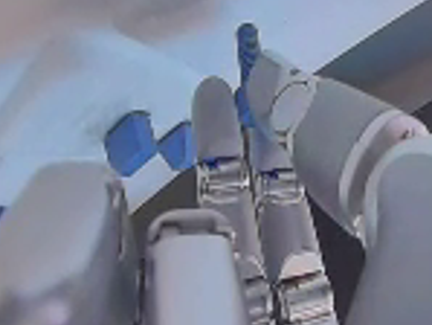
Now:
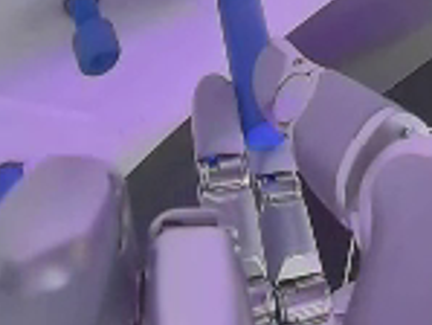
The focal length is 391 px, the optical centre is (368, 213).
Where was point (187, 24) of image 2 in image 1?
[310, 11]
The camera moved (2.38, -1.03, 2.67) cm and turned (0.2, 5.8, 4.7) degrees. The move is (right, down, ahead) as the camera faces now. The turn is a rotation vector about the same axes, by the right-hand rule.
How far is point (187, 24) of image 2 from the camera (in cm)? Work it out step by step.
Match in image 1: (310, 11)
Lens distortion: too large to triangulate
Depth ≈ 14.4 cm
